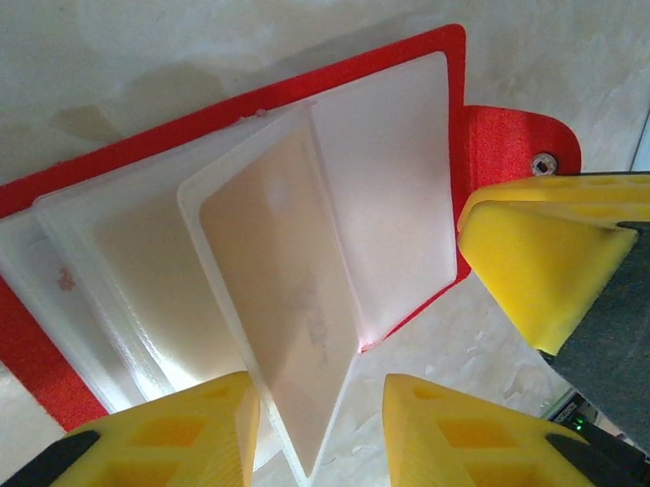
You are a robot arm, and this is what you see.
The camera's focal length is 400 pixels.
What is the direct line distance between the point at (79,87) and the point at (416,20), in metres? About 0.110 metres
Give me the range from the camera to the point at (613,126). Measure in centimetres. About 27.1 centimetres
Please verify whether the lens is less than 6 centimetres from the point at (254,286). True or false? False
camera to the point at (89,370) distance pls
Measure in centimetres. About 10.0 centimetres
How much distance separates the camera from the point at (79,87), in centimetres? About 8.6 centimetres
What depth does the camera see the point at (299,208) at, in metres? About 0.115 metres
